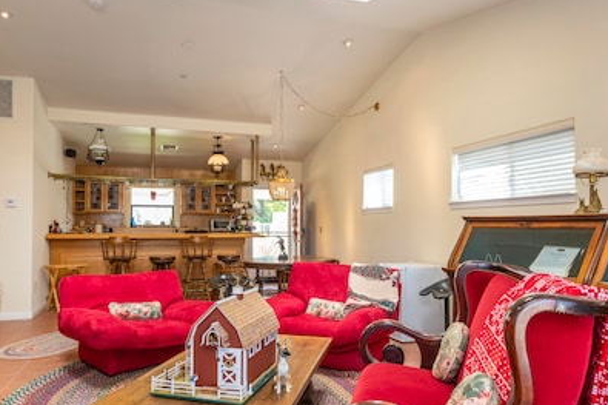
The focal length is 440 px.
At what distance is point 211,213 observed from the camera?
9082 millimetres

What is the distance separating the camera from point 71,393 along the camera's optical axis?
2944 millimetres

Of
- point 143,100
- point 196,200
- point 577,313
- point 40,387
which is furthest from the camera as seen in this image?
point 196,200

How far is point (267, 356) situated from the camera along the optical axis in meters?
2.23

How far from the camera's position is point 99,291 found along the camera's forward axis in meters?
3.66

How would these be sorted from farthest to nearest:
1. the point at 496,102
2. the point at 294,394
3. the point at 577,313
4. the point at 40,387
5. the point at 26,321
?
the point at 26,321
the point at 496,102
the point at 40,387
the point at 294,394
the point at 577,313

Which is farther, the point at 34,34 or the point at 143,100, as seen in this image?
the point at 143,100

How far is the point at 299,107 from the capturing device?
706 cm

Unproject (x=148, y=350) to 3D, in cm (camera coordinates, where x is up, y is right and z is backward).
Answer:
(-118, -124, -336)

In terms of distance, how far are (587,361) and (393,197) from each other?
467cm

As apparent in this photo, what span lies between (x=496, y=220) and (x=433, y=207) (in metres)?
1.93

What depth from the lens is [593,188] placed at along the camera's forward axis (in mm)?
2740

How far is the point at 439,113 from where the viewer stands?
4.96 metres

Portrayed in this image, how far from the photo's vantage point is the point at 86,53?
5.29 meters

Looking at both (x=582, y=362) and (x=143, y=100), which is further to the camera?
(x=143, y=100)

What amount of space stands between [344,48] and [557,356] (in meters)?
4.95

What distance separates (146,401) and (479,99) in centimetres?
397

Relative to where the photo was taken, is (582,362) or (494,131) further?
(494,131)

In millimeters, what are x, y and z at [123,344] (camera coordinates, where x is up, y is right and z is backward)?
(-1065, -1350, -3161)

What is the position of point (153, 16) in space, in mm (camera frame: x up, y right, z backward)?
(1960, -1610, -4776)

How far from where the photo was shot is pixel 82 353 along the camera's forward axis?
3514 mm

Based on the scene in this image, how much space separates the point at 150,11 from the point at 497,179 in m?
3.92

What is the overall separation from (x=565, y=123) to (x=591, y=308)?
2934mm
